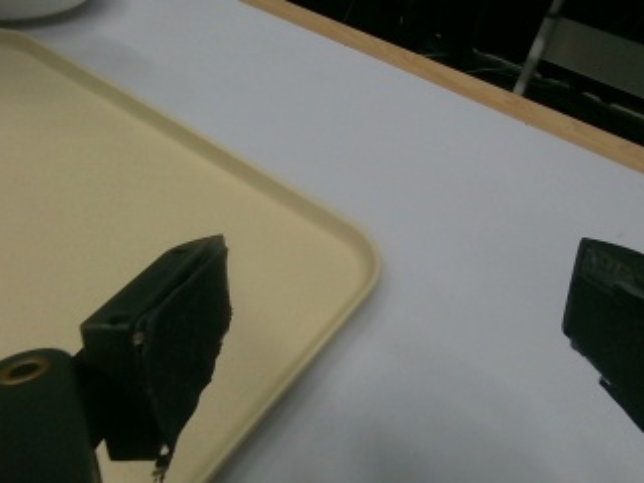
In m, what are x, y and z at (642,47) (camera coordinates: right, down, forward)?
(1.075, -0.652, 1.379)

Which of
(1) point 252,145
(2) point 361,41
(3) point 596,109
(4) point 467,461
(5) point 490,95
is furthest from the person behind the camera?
(3) point 596,109

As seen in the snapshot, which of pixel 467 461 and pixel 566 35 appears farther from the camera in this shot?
pixel 566 35

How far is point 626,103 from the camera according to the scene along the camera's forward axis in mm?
1713

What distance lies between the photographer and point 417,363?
20.4 centimetres

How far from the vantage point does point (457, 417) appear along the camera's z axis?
188 mm

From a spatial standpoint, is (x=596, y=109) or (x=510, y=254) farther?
(x=596, y=109)

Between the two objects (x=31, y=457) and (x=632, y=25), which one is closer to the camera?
(x=31, y=457)

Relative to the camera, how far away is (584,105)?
176.5 centimetres

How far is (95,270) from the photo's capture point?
0.731 feet

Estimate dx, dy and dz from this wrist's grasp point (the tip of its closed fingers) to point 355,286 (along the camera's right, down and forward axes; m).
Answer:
(0.001, 0.017, 0.118)

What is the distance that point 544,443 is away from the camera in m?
0.18

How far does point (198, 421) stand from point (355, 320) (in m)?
0.08

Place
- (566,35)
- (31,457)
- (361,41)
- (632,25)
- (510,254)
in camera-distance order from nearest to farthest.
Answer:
1. (31,457)
2. (510,254)
3. (361,41)
4. (632,25)
5. (566,35)

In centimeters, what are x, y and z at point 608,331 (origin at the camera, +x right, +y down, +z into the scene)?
(5.2, 1.6, 7.6)

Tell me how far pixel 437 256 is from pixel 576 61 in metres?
1.66

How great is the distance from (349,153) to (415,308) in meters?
0.14

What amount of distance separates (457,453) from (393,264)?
0.337ft

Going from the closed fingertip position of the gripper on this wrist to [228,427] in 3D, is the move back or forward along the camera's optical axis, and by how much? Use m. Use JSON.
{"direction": "forward", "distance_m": 0.065}

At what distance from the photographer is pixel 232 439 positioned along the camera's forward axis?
17.2cm

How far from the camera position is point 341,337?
211 mm

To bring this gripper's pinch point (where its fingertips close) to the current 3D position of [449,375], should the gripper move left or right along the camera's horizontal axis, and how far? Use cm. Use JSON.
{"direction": "right", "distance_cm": 4.3}

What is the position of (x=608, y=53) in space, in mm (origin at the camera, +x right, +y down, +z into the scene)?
(996, -655, 1440)

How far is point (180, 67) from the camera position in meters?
0.38

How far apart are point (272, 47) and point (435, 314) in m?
0.32

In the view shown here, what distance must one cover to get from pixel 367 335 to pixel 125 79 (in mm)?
286

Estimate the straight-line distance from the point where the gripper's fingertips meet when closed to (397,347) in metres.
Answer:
0.11
